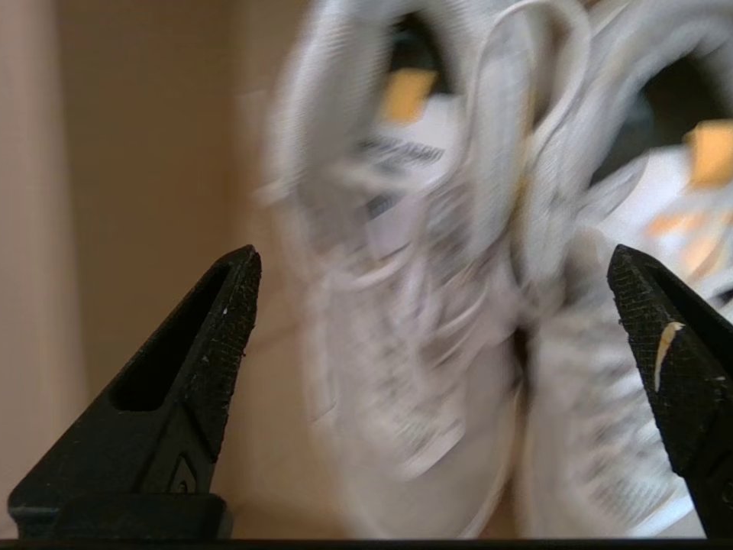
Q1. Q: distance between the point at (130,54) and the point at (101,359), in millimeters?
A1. ~148 mm

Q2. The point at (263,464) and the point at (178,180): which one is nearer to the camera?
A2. the point at (178,180)

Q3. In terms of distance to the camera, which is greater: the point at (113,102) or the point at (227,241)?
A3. the point at (227,241)

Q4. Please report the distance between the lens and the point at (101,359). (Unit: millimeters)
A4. ~241 mm

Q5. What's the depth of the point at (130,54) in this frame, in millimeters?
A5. ~243 mm

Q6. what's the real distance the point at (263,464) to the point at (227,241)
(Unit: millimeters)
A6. ~153 mm

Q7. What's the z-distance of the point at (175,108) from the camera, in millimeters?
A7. ~268 mm

